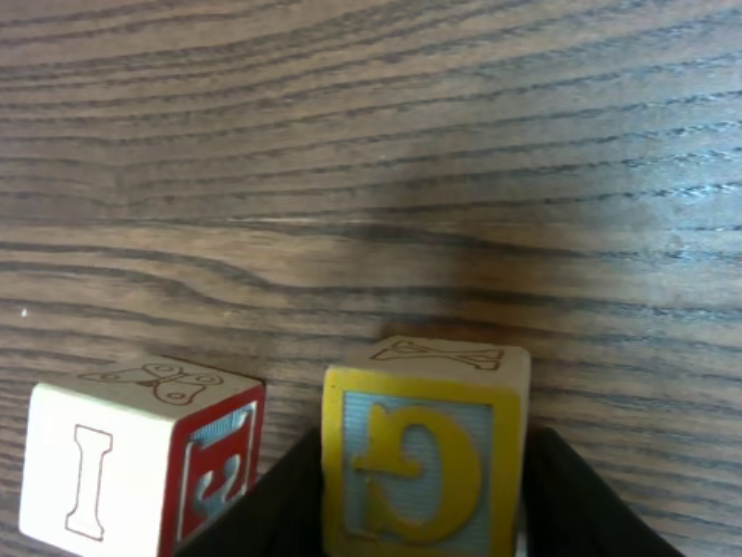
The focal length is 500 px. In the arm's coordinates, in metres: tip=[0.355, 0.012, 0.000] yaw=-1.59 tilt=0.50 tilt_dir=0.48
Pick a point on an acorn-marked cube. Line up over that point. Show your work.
Acorn-marked cube: pixel (146, 424)
Going straight down, the gripper lands at: (418, 457)
Error right in the picture ~ -0.042 m
Error up in the picture ~ 0.009 m
Picture right, in the arm's axes = (cos(yaw), sin(yaw)) = (cos(-1.59), sin(-1.59)) = (-0.019, -1.000)
Picture up, in the arm's axes = (-sin(yaw), cos(yaw)) = (1.000, -0.019)
Move = error right * picture right + error up * picture up = -0.042 * (-0.019, -1.000) + 0.009 * (1.000, -0.019) = (0.010, 0.042) m
Target = tip + move = (0.355, 0.012) + (0.010, 0.042) = (0.365, 0.054) m
Distance to move = sqrt(0.010**2 + 0.042**2) = 0.043 m
Lined up before the move (within 0.02 m)? 0.043 >= 0.02, so no
